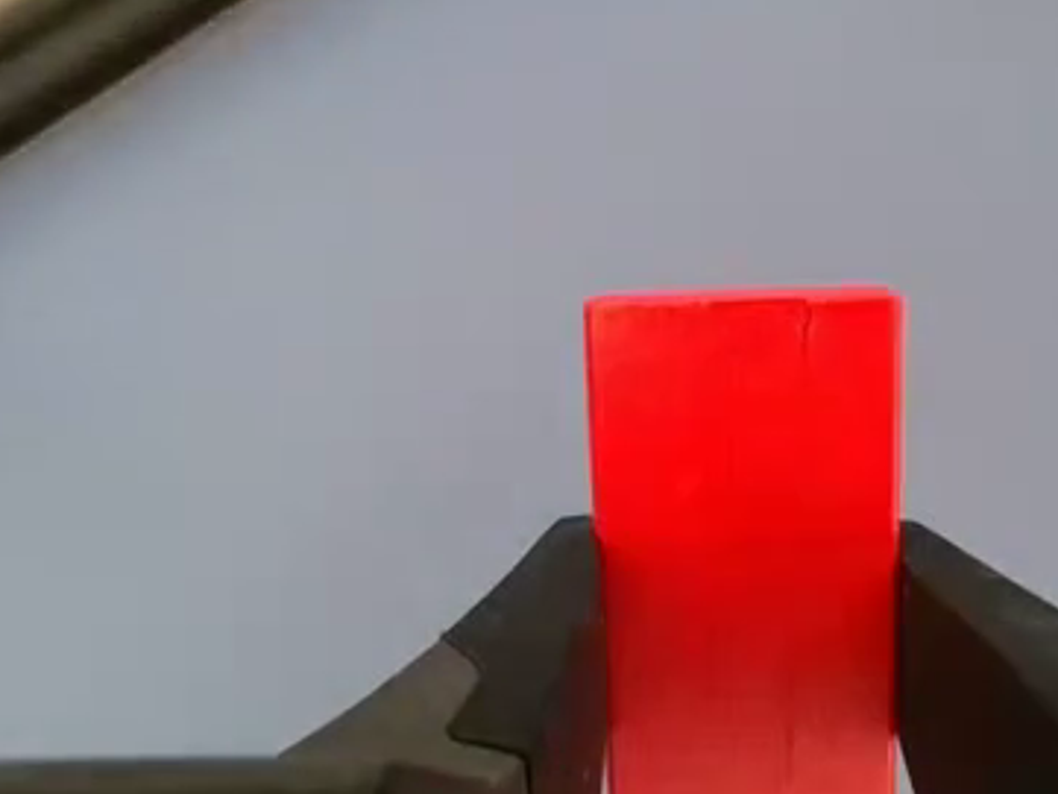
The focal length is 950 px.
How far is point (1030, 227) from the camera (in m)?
0.274
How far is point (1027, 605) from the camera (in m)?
0.082
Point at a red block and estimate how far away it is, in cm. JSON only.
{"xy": [742, 376], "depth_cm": 9.1}
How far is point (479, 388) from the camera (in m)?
0.236
